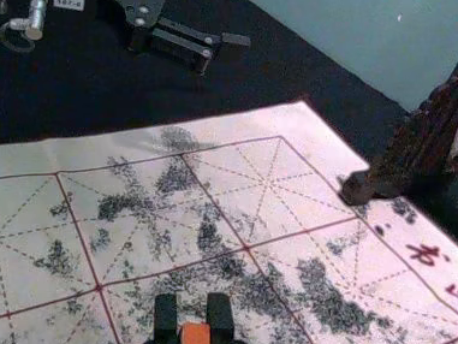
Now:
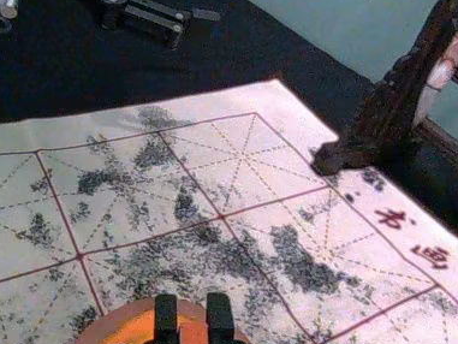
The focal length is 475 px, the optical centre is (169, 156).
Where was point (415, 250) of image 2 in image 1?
[450, 290]
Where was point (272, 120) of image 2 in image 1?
[298, 145]
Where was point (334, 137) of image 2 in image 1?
[364, 165]
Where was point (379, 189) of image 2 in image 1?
[410, 221]
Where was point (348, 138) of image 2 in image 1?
[378, 168]
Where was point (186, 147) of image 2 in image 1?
[210, 171]
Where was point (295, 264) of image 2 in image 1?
[323, 301]
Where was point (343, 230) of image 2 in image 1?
[373, 265]
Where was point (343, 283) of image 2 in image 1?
[374, 324]
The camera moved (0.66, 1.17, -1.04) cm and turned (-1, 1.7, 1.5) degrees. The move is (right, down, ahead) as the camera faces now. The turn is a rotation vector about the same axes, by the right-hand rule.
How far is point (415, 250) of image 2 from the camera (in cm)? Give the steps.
Match in image 1: (450, 290)
Lens distortion: small
Without the rotation = (450, 290) rotated by (1, -1.7, -1.5) degrees = (433, 272)
Disparity in y = 272 - 250 = 22 px
Pixels from centre = 272 - 156 = 116 px
Depth = (focal length * move down - pixels from centre * move ahead) / disparity = (475 * 1.17 - 116 * (-1.04)) / 22 = (555.75 - (-120.64)) / 22 = 676.39 / 22 = 30.7 cm
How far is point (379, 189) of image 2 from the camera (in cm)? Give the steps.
Match in image 1: (410, 221)
Lens distortion: small
Without the rotation = (410, 221) rotated by (1, -1.7, -1.5) degrees = (394, 206)
Disparity in y = 206 - 189 = 17 px
Pixels from centre = 206 - 156 = 50 px
Depth = (focal length * move down - pixels from centre * move ahead) / disparity = (475 * 1.17 - 50 * (-1.04)) / 17 = (555.75 - (-52)) / 17 = 607.75 / 17 = 35.8 cm
